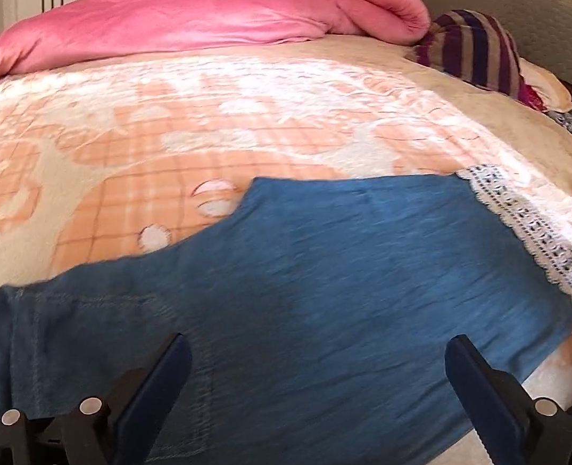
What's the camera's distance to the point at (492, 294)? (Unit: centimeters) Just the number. 21.6
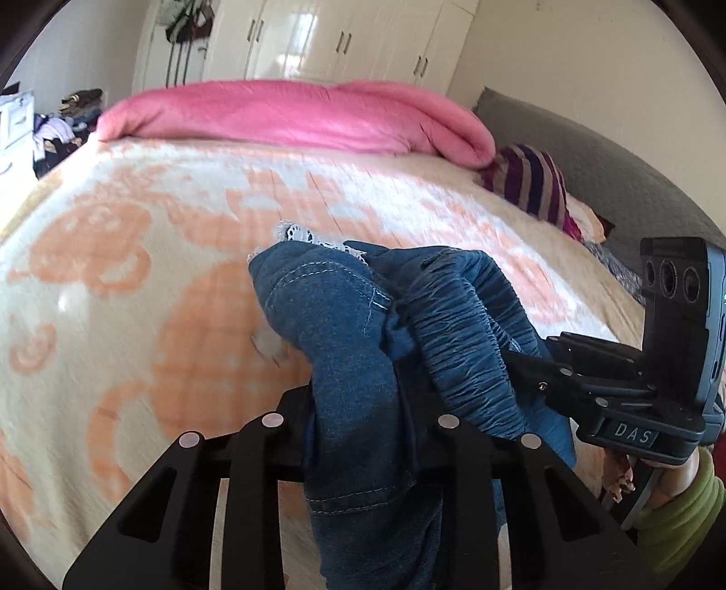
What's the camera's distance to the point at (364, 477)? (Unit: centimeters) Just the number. 7.8
